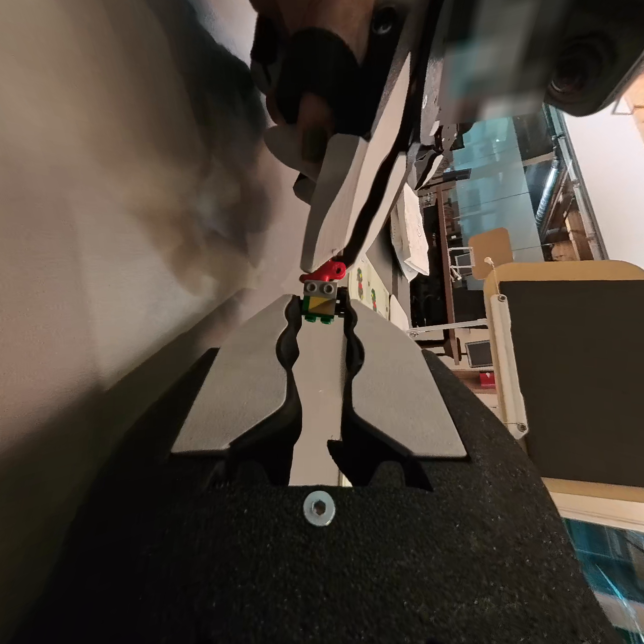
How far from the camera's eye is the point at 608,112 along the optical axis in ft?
11.873

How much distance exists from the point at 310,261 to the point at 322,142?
5.1 cm

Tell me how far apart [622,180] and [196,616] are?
17.172 ft

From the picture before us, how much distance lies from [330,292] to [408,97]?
0.103 m

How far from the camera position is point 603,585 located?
279.3 cm

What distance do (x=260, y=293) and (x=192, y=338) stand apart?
5.3 centimetres

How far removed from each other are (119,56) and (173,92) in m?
0.021

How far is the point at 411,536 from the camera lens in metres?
0.046

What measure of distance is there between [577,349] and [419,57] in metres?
0.458

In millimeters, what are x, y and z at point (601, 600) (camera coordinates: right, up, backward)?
(2657, -2651, -2568)

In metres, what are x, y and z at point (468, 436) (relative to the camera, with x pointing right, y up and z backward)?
(0.036, -0.028, -0.066)

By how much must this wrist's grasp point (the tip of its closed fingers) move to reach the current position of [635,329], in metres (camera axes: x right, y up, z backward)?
(0.455, -0.021, -0.249)

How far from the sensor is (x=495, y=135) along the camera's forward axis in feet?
14.983

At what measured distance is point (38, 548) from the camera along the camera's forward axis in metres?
0.070

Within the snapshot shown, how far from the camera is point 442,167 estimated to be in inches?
176.20

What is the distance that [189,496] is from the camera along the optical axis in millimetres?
54

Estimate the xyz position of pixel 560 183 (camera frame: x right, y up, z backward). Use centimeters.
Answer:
(355.7, 206.4, -402.1)

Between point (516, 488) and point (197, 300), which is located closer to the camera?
point (516, 488)

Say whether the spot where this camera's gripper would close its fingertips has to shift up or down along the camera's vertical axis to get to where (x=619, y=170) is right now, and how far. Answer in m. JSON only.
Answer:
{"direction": "up", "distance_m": 1.867}

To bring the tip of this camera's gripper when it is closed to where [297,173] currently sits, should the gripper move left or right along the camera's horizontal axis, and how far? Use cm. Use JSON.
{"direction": "left", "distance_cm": 1.9}

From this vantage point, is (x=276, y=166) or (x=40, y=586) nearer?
(x=40, y=586)

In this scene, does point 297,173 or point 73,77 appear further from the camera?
point 297,173

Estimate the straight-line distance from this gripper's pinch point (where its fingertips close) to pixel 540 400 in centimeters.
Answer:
40.5

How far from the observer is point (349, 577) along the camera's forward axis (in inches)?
1.64

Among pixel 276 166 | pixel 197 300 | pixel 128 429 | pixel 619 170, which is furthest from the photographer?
pixel 619 170

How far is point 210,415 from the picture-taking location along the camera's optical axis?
7.0 centimetres

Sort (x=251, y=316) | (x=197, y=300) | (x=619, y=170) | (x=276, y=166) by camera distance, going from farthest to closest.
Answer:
(x=619, y=170) → (x=276, y=166) → (x=251, y=316) → (x=197, y=300)
